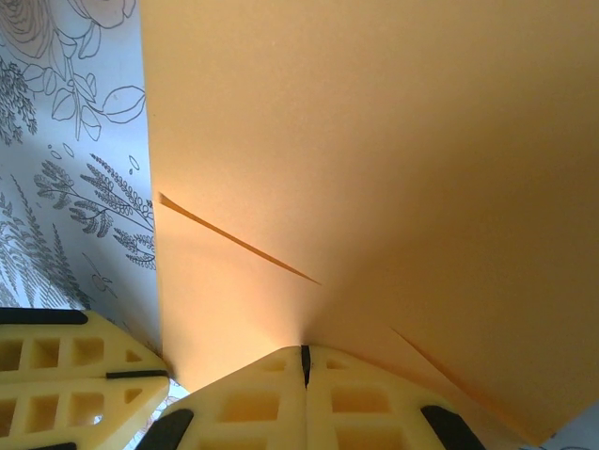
**Is point <271, 152> set back farther from the camera than point <231, 287>?**
No.

**How far does point <231, 287> sit from point <242, 107> in cm?**
Approximately 4.9 centimeters.

**What's the distance between point <271, 152> and point <357, 321> in cm?**
Around 4.0 centimeters, point to point.

**Where along the depth axis is point <163, 160>, counting from the camera in cm?**
Somewhere near 9.3 centimeters.

**camera to point <119, 136> distance pls
Measure in cm.**
The depth is 10.0 centimeters.

**So how far away from us is point <357, 321> in this picture in cm?**
Depth: 8.0 centimeters.

